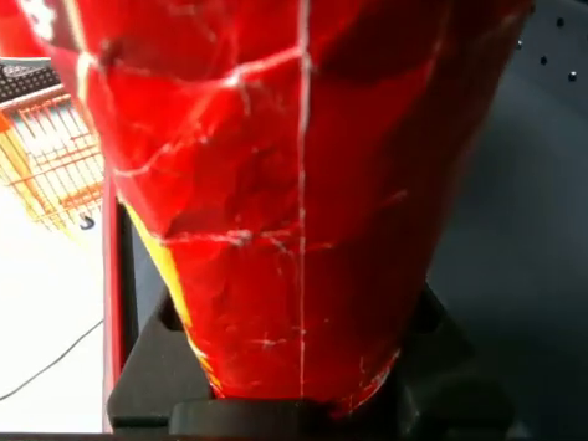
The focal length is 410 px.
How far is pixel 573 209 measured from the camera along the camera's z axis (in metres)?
0.229

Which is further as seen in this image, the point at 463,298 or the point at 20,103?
the point at 20,103

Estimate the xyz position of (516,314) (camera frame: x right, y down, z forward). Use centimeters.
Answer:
(10.2, 4.4, 19.6)

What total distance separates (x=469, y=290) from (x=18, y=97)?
67.1 cm

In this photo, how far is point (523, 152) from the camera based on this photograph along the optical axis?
0.253 meters

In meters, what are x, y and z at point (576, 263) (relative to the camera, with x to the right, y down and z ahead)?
(0.137, 0.021, 0.211)

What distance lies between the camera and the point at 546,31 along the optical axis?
0.245m

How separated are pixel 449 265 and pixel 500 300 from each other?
0.090 ft

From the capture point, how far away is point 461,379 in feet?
0.252

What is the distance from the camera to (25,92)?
58.3cm

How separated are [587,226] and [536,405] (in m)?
0.103

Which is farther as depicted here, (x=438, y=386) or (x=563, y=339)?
(x=563, y=339)

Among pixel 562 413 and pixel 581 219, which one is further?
pixel 581 219

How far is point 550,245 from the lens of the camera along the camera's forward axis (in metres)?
0.219

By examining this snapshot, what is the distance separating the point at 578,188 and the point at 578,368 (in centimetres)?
10.3

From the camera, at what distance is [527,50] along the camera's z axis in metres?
0.260

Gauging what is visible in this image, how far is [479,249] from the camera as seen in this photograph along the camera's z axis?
0.221m
